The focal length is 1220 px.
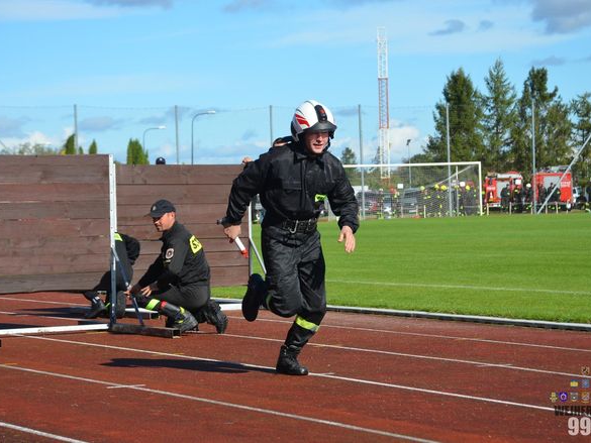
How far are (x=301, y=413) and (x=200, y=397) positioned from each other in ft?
3.30

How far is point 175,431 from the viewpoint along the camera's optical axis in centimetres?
758

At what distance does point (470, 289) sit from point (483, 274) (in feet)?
10.2

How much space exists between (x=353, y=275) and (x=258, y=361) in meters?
12.2

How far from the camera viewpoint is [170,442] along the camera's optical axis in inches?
285

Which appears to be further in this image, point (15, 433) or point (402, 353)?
point (402, 353)

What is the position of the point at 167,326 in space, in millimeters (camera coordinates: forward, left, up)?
(13902, 1462, -1197)

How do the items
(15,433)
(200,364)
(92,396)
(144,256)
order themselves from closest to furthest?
1. (15,433)
2. (92,396)
3. (200,364)
4. (144,256)

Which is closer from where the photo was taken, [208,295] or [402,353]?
[402,353]

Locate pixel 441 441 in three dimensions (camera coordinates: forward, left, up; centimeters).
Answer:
(717, -86, -129)

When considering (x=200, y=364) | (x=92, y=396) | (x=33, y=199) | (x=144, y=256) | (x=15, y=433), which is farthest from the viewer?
(x=144, y=256)

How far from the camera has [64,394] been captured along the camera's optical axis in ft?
30.0

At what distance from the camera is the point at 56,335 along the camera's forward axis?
45.0 feet

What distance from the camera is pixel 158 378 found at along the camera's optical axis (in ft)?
32.4

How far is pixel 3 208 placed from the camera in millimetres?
13662

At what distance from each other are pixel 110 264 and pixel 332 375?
5.09m

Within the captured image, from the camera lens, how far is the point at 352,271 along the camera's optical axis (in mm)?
24347

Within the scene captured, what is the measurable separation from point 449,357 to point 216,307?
3.46m

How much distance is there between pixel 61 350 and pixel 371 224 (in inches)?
1678

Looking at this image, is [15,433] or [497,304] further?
[497,304]

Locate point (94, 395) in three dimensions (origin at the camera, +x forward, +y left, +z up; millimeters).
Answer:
(9058, 1493, -1290)

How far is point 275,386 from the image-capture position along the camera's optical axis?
9.37 m

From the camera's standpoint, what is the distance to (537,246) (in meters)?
30.5
